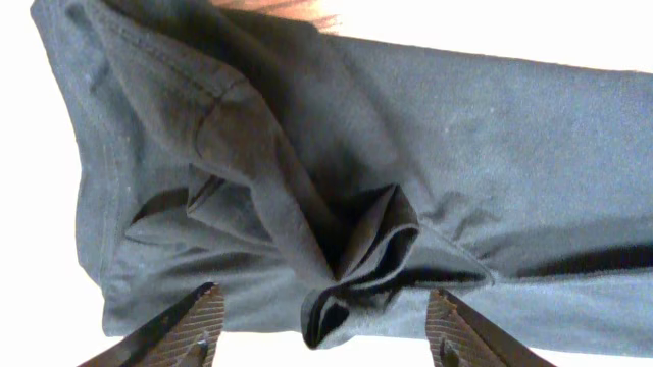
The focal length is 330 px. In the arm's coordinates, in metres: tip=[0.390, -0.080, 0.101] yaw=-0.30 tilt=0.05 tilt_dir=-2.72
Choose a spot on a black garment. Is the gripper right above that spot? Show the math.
Black garment: at (337, 173)
Where the gripper would land: (332, 163)
Error right in the image ≈ 0.003 m
Error up in the image ≈ -0.006 m
Image right, in the arm's axes = (cos(yaw), sin(yaw)) = (cos(-0.30), sin(-0.30)) = (0.955, -0.296)
Image up, in the arm's axes = (-sin(yaw), cos(yaw)) = (0.296, 0.955)
Move = error right × image right + error up × image up = 0.003 × (0.955, -0.296) + (-0.006) × (0.296, 0.955) = (0.001, -0.007) m
Target = tip + move = (0.390, -0.080) + (0.001, -0.007) = (0.391, -0.087) m
Length of the move = √(0.001² + (-0.007)²) = 0.007 m
Lined up (within 0.02 m)? 0.007 < 0.02, so yes
